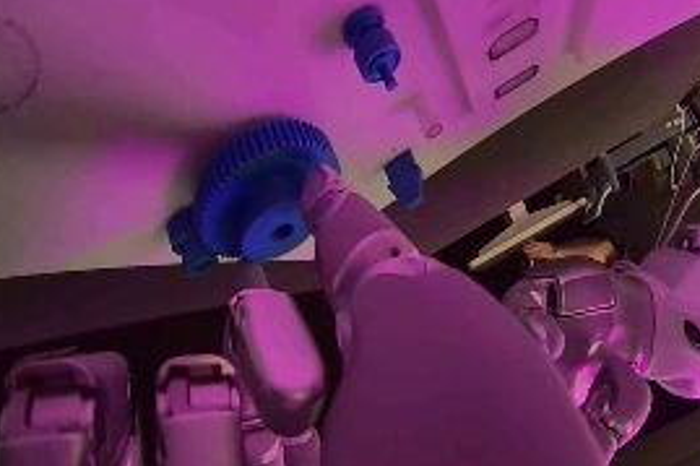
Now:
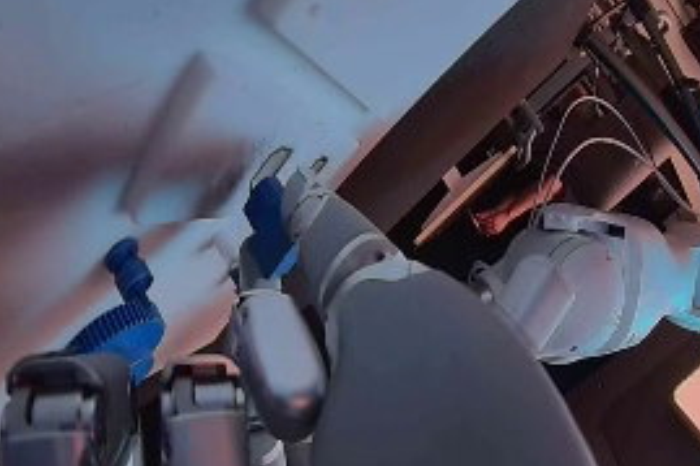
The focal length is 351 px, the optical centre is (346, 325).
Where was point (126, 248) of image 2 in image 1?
[376, 27]
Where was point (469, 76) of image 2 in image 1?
[618, 82]
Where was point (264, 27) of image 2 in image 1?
out of view
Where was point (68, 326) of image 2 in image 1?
[253, 99]
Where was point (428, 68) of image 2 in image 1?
[615, 45]
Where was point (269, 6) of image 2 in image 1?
out of view
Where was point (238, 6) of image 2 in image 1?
out of view
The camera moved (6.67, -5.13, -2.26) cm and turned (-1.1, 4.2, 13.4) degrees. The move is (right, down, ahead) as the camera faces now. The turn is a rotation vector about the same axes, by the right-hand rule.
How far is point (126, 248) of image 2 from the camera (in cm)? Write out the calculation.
In image 1: (376, 27)
Lens distortion: too large to triangulate
Depth ≈ 11.4 cm
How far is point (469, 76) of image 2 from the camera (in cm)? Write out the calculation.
In image 1: (618, 82)
Lens distortion: too large to triangulate
Depth ≈ 24.5 cm
